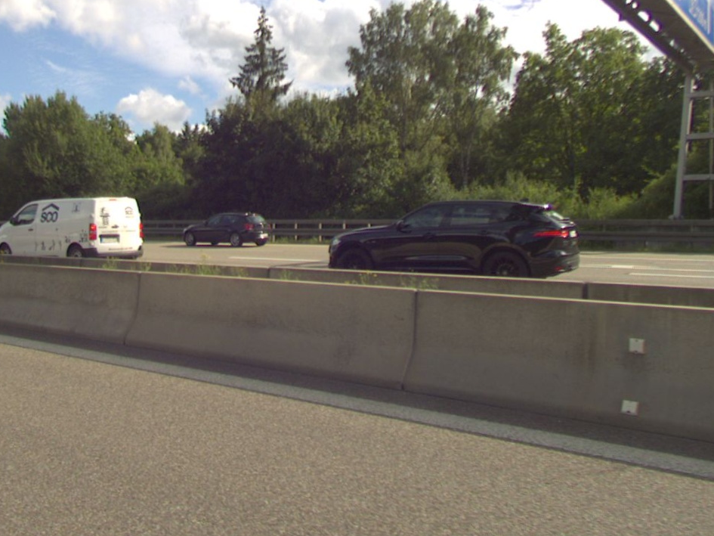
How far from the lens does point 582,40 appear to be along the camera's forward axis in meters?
50.8

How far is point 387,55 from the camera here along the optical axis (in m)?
54.7

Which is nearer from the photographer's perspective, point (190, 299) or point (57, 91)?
point (190, 299)

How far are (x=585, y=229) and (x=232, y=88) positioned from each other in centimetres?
4761

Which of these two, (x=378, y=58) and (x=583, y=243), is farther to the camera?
(x=378, y=58)

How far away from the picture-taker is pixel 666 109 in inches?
1731

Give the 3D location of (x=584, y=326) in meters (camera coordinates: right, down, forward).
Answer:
(1.61, 0.40, 5.93)

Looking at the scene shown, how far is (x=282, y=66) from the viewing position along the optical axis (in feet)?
190

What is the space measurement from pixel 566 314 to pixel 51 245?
1609 centimetres

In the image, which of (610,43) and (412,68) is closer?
(610,43)

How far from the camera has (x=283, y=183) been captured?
135 ft

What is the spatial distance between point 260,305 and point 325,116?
1398 inches

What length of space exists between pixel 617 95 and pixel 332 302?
47138mm

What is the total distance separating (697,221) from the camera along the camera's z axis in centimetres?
2649

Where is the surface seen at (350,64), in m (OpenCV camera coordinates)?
(-0.52, -14.88, 56.57)

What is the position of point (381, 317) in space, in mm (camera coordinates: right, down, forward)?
(197, 406, 6749)

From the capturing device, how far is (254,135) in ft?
141

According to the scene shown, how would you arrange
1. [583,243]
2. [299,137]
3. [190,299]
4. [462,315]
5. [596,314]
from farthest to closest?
[299,137]
[583,243]
[190,299]
[462,315]
[596,314]

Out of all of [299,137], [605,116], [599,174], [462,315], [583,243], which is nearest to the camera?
[462,315]

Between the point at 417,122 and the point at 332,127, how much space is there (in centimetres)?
1677

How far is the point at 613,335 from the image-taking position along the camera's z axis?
19.1ft

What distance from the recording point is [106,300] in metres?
8.68

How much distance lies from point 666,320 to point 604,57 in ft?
158
